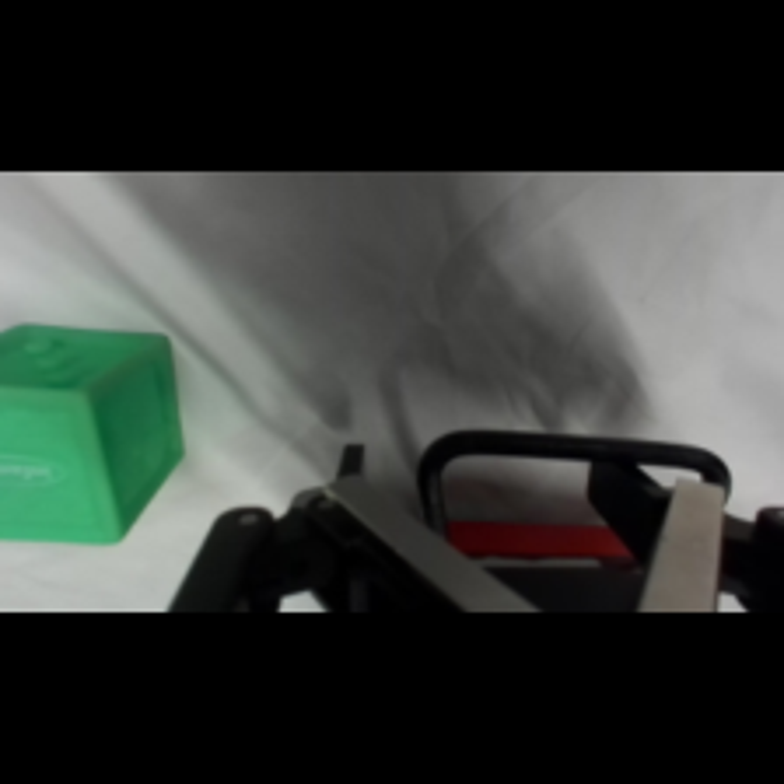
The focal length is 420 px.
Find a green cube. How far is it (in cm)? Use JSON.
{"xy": [78, 435], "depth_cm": 12.0}
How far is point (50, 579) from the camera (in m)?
0.21
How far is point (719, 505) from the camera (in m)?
0.10
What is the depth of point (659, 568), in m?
0.08
